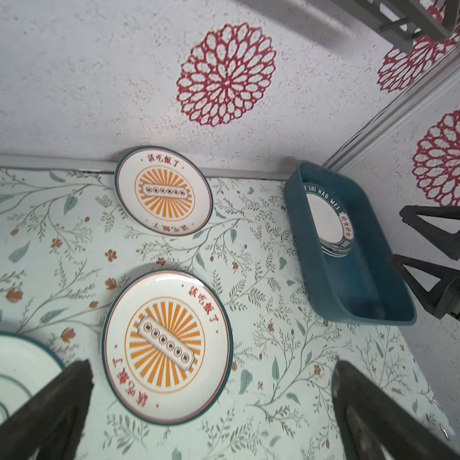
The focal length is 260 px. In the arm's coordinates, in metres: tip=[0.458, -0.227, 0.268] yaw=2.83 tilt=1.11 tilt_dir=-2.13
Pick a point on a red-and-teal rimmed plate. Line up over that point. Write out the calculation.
Red-and-teal rimmed plate: pixel (167, 336)
Going straight down, the gripper lands at: (105, 400)
Error right in the picture: about 0.064 m
Error up in the picture: about 0.069 m
Picture right, in the arm's axes = (cos(yaw), sin(yaw)) = (cos(2.83), sin(2.83)) = (-0.952, 0.307)
Picture up, in the arm's axes = (-sin(yaw), cos(yaw)) = (-0.307, -0.952)
Move = error right * picture right + error up * picture up = 0.064 * (-0.952, 0.307) + 0.069 * (-0.307, -0.952) = (-0.082, -0.046) m
New position = tip + move = (0.458, -0.227) + (-0.082, -0.046) = (0.376, -0.273) m
Length of the move = sqrt((-0.082)^2 + (-0.046)^2) = 0.094 m
Lined up already (within 0.02 m)? 0.094 >= 0.02, so no
